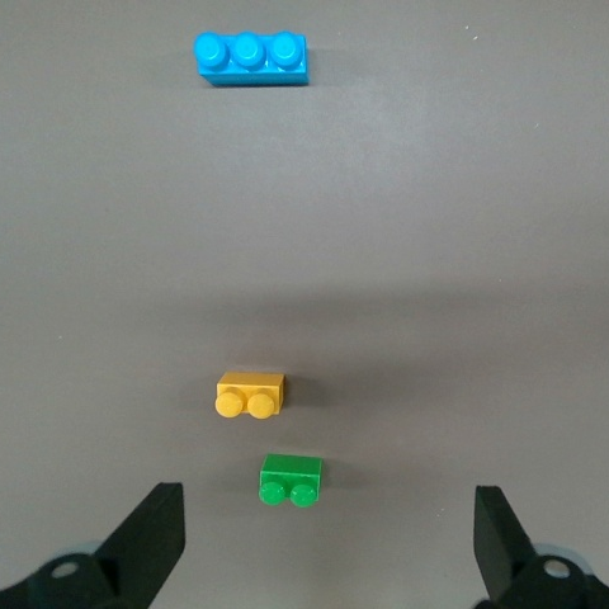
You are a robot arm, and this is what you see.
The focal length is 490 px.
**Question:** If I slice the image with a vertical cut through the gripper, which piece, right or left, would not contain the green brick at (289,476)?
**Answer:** right

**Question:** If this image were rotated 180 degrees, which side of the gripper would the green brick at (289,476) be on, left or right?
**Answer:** right

